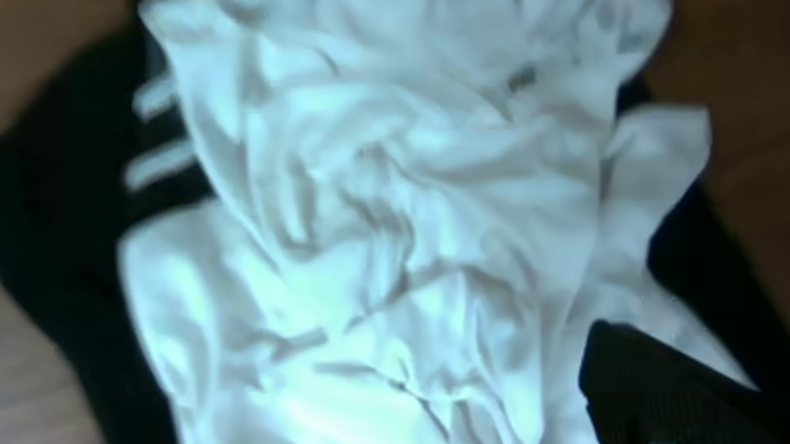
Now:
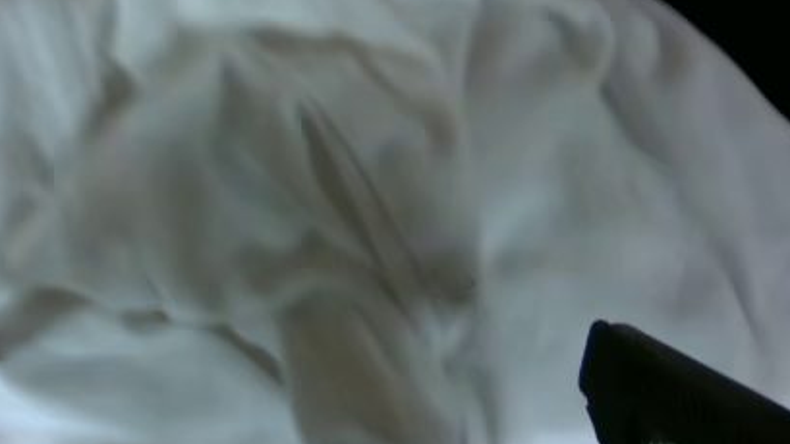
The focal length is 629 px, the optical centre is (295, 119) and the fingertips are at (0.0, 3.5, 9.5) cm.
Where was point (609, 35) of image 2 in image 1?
[651, 316]
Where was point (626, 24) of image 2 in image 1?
[663, 313]
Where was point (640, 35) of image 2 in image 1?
[670, 321]
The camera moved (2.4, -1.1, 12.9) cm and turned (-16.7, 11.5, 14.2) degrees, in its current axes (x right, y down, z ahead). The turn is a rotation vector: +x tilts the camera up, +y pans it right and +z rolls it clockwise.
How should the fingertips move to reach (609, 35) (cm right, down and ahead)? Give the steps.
In image 1: (651, 316)
Lens distortion: small
Corrected for the turn = (651, 316) rotated by (16.7, -11.5, -14.2) degrees = (504, 52)
Disparity in x = 504 - 609 = -105 px
Pixels from centre = 504 - 295 = 209 px
Depth = (focal length * move right - pixels from centre * move ahead) / disparity = (629 * 2.4 - 209 * 12.9) / (-105) = (1509.6 - 2696.1) / (-105) = -1186.5 / (-105) = 11.3 cm
Right of the camera = (x - centre x) * depth / focal length = (609 - 295) * 11.3 / 629 = 5.6 cm
Down from the camera = (y - centre y) * depth / focal length = (35 - 119) * 11.3 / 629 = -1.5 cm
From the fingertips = (right, down, depth) - fingertips = (5.6, -1.5, 11.3) - (0.0, 3.5, 9.5) = (5.6, -5.0, 1.8) cm
Is that point where the fingertips would close? no
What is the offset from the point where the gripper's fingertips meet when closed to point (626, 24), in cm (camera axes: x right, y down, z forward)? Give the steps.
In image 1: (663, 313)
Lens distortion: small
Corrected for the turn = (663, 313) rotated by (16.7, -11.5, -14.2) degrees = (513, 47)
Disparity in x = 513 - 626 = -113 px
Pixels from centre = 513 - 295 = 218 px
Depth = (focal length * move right - pixels from centre * move ahead) / disparity = (629 * 2.4 - 218 * 12.9) / (-113) = (1509.6 - 2812.2) / (-113) = -1302.6 / (-113) = 11.5 cm
Right of the camera = (x - centre x) * depth / focal length = (626 - 295) * 11.5 / 629 = 6.1 cm
Down from the camera = (y - centre y) * depth / focal length = (24 - 119) * 11.5 / 629 = -1.7 cm
From the fingertips = (right, down, depth) - fingertips = (6.1, -1.7, 11.5) - (0.0, 3.5, 9.5) = (6.1, -5.2, 2.0) cm
Is that point where the fingertips would close? no
